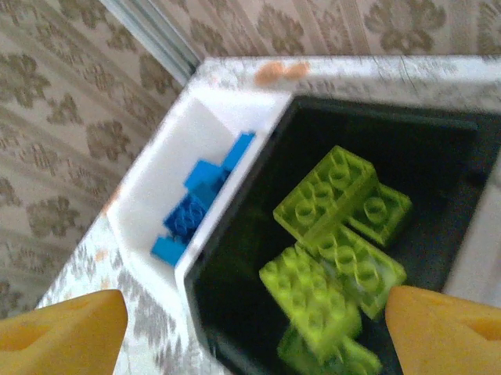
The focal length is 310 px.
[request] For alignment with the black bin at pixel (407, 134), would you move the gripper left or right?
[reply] right
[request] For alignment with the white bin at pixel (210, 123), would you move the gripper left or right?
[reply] left
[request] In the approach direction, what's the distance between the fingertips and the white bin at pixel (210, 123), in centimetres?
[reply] 22.6 centimeters
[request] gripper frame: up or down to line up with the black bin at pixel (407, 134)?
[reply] up
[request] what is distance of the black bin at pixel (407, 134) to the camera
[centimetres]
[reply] 16.0 centimeters
